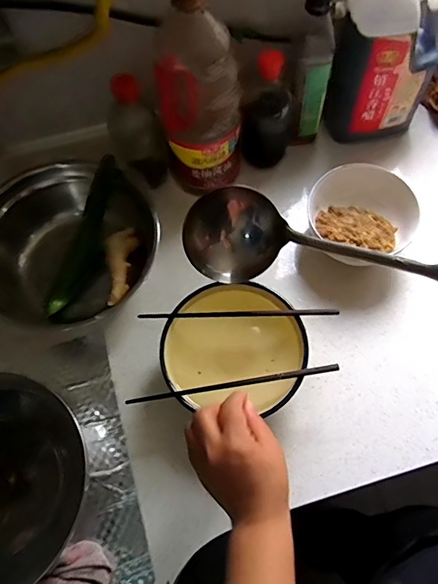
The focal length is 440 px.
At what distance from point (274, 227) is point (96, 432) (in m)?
0.360

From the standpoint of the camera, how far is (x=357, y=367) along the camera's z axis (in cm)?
59.3

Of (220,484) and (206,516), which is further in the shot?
(206,516)

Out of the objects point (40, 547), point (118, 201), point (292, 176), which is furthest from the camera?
point (292, 176)

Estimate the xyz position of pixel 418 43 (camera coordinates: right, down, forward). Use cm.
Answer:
(28.6, -35.4, 62.9)

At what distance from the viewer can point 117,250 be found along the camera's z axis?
637 mm

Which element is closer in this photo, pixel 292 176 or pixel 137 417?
pixel 137 417

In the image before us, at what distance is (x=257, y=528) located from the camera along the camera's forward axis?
14.36 inches

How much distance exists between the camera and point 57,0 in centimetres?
51.7

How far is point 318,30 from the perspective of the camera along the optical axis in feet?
2.013

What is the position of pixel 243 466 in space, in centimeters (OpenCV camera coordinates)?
(2.1, 15.2, 37.4)

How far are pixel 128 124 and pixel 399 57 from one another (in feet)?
1.256

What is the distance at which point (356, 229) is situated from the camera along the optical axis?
2.037 ft

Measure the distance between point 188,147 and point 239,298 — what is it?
0.222m

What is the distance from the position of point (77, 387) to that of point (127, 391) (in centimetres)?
7.1

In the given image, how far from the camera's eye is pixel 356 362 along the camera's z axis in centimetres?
59.5

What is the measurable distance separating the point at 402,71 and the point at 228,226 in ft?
1.384

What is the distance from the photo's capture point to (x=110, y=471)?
54.7 cm

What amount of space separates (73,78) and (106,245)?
25.2 cm

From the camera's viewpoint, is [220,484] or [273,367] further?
[273,367]

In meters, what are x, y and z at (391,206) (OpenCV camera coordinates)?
(0.255, -0.125, 0.643)

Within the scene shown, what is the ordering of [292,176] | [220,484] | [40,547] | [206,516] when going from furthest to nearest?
1. [292,176]
2. [206,516]
3. [40,547]
4. [220,484]

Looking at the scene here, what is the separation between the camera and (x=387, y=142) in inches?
30.01
